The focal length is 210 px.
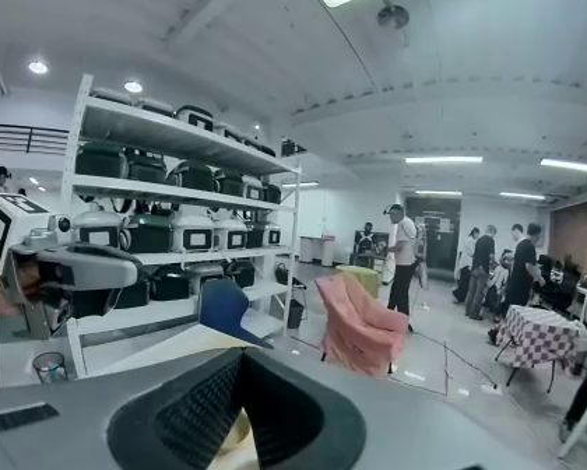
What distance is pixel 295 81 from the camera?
2.202 metres

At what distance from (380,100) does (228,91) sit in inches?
69.16

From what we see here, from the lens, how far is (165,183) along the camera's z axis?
137.5 cm

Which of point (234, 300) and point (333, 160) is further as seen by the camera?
point (333, 160)

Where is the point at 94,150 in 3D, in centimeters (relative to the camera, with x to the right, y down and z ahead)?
(-110.2, -51.3, 81.9)

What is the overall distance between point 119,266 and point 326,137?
4136 millimetres

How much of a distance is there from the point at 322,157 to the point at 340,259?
295.5 centimetres

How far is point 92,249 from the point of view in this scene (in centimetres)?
16.5

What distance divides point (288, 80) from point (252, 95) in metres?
0.466

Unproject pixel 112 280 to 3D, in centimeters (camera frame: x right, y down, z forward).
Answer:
(-16.6, 4.2, 14.6)

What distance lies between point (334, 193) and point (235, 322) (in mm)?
5107

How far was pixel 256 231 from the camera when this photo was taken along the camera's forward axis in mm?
1973

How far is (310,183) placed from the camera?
6.173 meters

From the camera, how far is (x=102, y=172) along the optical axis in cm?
87.1

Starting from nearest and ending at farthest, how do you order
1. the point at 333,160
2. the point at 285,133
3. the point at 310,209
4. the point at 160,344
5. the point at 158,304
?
1. the point at 160,344
2. the point at 158,304
3. the point at 285,133
4. the point at 333,160
5. the point at 310,209

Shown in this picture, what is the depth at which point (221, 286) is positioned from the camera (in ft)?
4.871

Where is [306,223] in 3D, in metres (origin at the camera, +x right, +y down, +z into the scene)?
(0.398, -0.352, 6.310)

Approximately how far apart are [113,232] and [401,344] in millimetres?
2216

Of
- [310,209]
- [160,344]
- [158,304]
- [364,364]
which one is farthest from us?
[310,209]

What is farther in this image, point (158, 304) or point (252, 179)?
point (252, 179)

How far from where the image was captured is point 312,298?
381.0 centimetres

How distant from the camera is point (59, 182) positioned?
342.7 centimetres

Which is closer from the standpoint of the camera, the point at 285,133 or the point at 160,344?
the point at 160,344
